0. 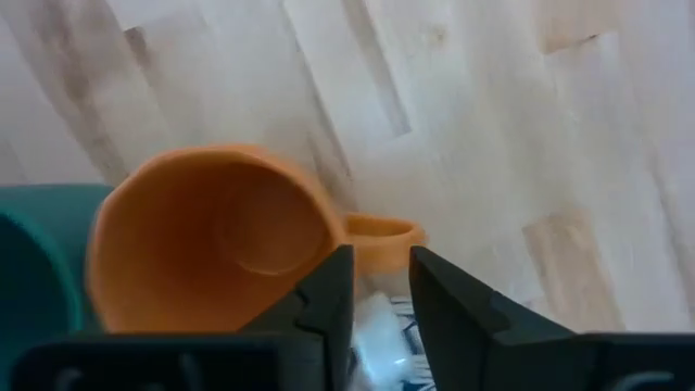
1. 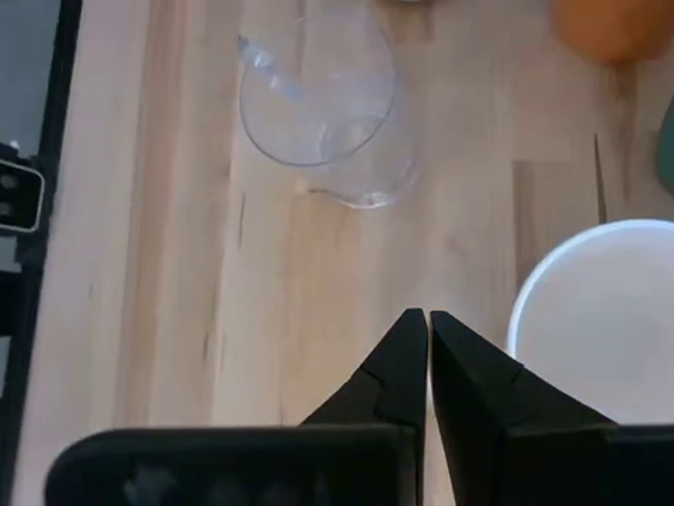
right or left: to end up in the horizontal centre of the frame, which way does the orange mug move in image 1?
Left.

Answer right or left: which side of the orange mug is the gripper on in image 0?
Right.

